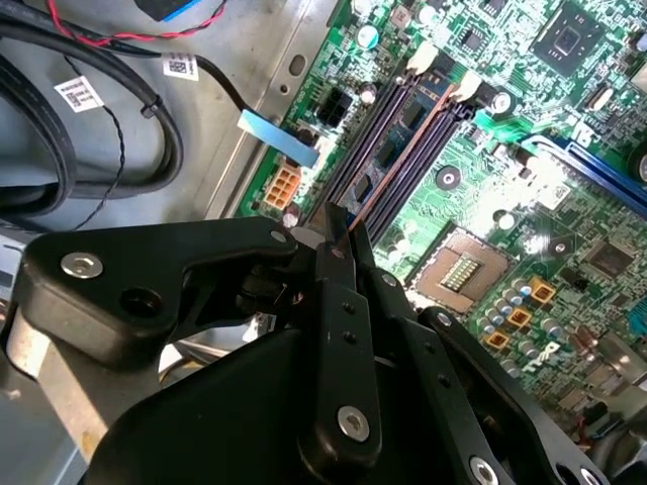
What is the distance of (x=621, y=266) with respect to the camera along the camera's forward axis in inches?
8.35

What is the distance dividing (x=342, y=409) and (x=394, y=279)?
67mm

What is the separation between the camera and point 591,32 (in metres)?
0.164

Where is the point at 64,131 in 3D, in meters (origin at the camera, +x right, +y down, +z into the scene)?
(-0.104, -0.044, 0.160)

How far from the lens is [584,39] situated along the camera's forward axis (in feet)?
0.541

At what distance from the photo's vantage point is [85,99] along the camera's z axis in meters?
0.173

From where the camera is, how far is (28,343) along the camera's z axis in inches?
2.63

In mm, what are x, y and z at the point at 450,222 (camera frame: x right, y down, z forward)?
(64, -9, 200)

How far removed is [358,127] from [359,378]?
0.129 m

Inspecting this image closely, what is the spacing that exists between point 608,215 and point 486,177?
0.230 feet

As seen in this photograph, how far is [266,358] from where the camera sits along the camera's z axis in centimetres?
7.7

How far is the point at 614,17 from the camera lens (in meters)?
0.162

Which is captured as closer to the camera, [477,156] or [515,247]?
[477,156]

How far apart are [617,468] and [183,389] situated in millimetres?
229

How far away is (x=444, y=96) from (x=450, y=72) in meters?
0.011

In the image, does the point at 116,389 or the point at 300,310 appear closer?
the point at 116,389

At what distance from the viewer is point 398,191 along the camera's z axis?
186 mm

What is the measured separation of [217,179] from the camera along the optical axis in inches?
7.87

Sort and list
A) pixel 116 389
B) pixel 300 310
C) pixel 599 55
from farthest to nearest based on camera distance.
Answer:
pixel 599 55 > pixel 300 310 > pixel 116 389

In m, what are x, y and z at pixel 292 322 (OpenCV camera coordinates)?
(-0.008, 0.021, 0.104)

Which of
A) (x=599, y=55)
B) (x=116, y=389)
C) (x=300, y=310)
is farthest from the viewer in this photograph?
(x=599, y=55)

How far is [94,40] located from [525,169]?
7.33 inches
